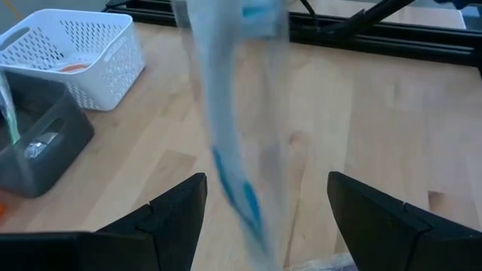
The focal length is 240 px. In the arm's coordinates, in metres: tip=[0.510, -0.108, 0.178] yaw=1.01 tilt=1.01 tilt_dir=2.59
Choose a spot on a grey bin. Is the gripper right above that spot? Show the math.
Grey bin: pixel (56, 128)
Spot straight below the gripper: (256, 263)
Error right in the picture ~ -0.240 m
Error up in the picture ~ 0.140 m
Picture right, in the arm's axes = (cos(yaw), sin(yaw)) = (cos(1.01), sin(1.01)) = (0.532, 0.847)
Picture up, in the arm's axes = (-sin(yaw), cos(yaw)) = (-0.847, 0.532)
Move = error right * picture right + error up * picture up = -0.240 * (0.532, 0.847) + 0.140 * (-0.847, 0.532) = (-0.246, -0.129) m
Goal = tip + move = (0.510, -0.108) + (-0.246, -0.129) = (0.264, -0.237) m
Distance to move = sqrt((-0.246)**2 + (-0.129)**2) = 0.278 m
Lined up (within 0.02 m)? 0.278 >= 0.02, so no
